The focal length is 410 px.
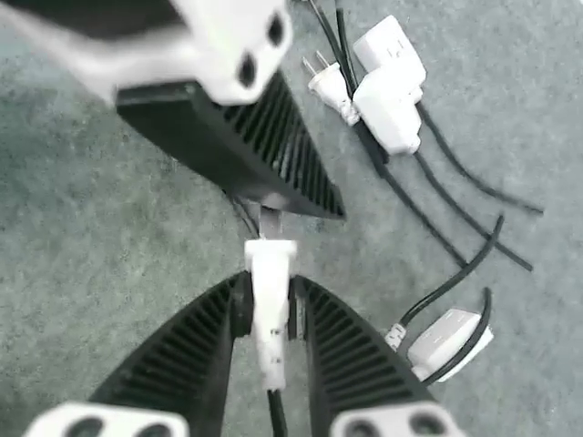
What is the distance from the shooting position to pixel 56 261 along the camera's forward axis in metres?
0.213

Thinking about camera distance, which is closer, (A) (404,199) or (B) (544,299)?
(A) (404,199)

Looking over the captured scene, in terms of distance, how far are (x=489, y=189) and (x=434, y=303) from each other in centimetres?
9.6

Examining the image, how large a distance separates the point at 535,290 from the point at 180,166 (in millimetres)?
271

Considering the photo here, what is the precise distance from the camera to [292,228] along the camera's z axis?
25.5cm

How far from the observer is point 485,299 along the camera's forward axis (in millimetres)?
284

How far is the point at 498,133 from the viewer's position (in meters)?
0.319

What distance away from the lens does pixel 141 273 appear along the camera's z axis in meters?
0.225

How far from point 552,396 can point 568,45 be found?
0.954 ft

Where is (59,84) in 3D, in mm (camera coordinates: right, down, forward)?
(-129, -73, 221)

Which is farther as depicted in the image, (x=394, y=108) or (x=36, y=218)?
(x=394, y=108)

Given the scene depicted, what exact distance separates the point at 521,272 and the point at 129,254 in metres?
0.273

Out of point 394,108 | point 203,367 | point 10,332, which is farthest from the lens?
point 394,108

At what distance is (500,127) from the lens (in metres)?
0.320

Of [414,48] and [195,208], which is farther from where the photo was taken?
[414,48]

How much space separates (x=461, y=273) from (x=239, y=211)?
151 millimetres

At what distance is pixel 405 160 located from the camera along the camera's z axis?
0.288m

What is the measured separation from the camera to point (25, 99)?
0.707 ft

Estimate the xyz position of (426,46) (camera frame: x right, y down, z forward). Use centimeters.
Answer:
(9.4, -12.8, 30.6)

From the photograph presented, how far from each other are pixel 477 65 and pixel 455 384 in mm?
237

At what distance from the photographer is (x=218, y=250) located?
0.784 feet

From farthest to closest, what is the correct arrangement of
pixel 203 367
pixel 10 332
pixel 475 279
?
pixel 475 279, pixel 10 332, pixel 203 367

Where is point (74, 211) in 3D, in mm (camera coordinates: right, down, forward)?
(-119, -4, 218)
